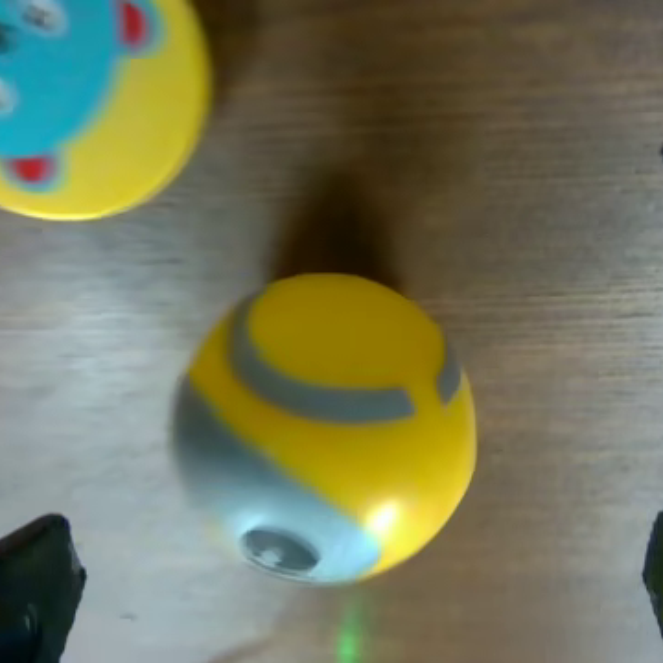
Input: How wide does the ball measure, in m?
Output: 0.055 meters.
